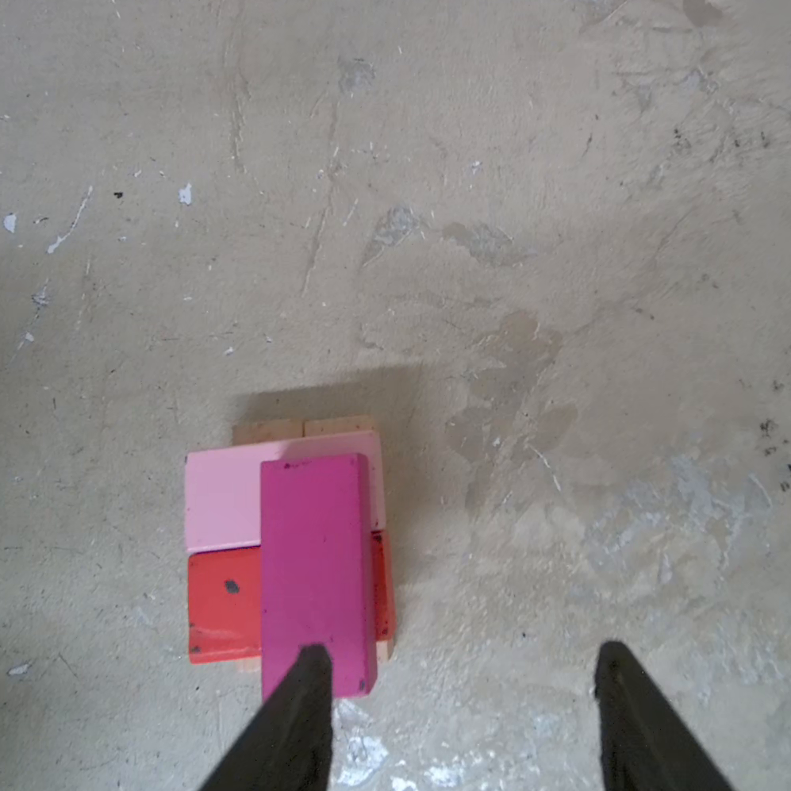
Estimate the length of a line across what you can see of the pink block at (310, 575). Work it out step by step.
Physical span: about 3.0 cm
Edges: (262, 576), (371, 575)
Apparent span = sqrt((371 - 262)^2 + (576 - 575)^2) = 109 px
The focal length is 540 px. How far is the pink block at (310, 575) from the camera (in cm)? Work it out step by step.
Distance = focal length * physical span / apparent span = 540 * 3.0 / 109 = 14.9 cm
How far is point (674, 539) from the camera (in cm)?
19.2
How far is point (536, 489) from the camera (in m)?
0.196
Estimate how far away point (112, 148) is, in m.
0.225
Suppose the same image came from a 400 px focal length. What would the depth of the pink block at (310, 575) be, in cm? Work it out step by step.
Distance = focal length * physical span / apparent span = 400 * 3.0 / 109 = 11.0 cm
